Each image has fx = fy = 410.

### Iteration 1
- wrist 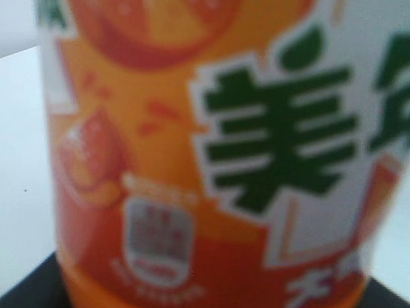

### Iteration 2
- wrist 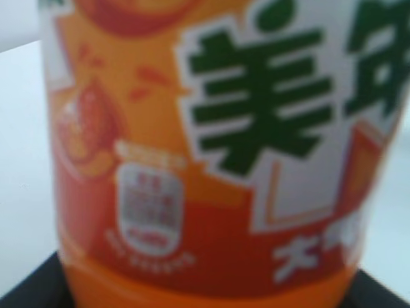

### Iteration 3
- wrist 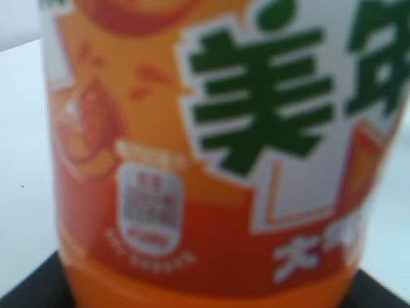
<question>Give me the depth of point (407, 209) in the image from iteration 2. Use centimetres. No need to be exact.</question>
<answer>32 cm</answer>
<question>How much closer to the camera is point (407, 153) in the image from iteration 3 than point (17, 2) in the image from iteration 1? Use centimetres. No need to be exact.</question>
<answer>23 cm</answer>
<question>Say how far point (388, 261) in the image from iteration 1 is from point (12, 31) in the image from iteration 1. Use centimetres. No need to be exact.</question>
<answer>62 cm</answer>
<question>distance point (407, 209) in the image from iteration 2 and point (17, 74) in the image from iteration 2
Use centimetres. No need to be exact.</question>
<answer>45 cm</answer>
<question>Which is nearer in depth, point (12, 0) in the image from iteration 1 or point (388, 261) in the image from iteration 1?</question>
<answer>point (388, 261) in the image from iteration 1</answer>
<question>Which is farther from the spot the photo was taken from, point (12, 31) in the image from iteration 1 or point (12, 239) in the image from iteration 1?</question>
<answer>point (12, 31) in the image from iteration 1</answer>
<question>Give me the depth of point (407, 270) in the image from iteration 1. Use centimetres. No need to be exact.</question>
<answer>28 cm</answer>
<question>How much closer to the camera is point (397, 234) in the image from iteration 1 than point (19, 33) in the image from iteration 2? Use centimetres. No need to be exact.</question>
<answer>35 cm</answer>
